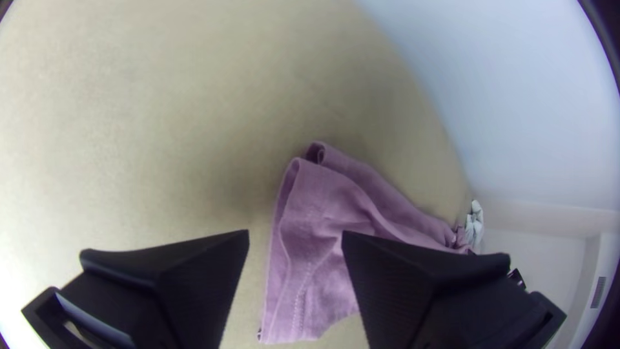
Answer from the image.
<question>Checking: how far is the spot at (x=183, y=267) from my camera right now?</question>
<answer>50 mm.</answer>
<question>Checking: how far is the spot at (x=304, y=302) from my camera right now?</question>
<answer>144 mm.</answer>
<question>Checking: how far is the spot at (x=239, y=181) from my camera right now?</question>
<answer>125 mm.</answer>
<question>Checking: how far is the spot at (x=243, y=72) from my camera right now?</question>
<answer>121 mm.</answer>
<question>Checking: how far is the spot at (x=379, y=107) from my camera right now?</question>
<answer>202 mm.</answer>
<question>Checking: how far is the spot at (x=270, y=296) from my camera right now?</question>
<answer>135 mm.</answer>
